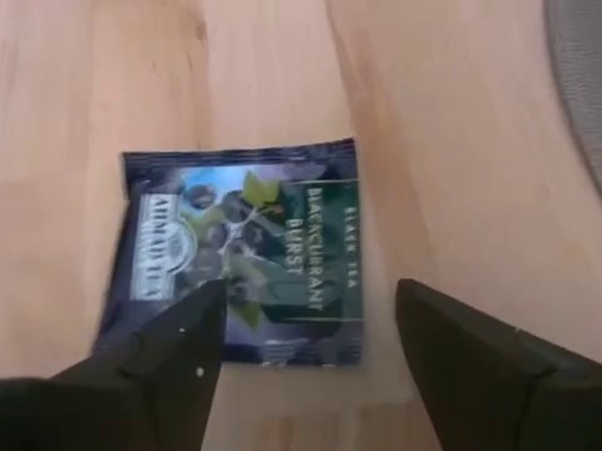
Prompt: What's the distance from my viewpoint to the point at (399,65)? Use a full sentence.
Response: The camera sees the point at (399,65) at a depth of 133 millimeters.

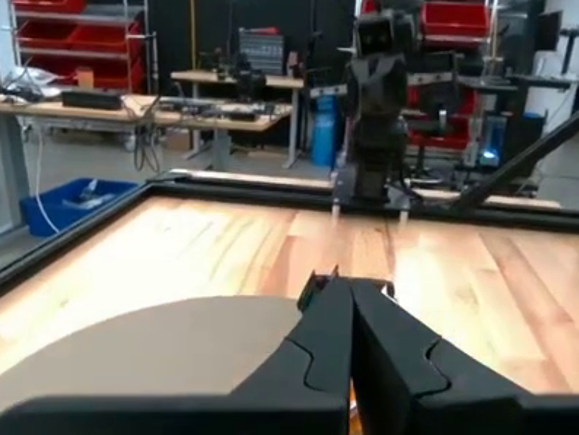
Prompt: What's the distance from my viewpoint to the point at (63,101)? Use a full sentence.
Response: The camera sees the point at (63,101) at a depth of 2211 millimeters.

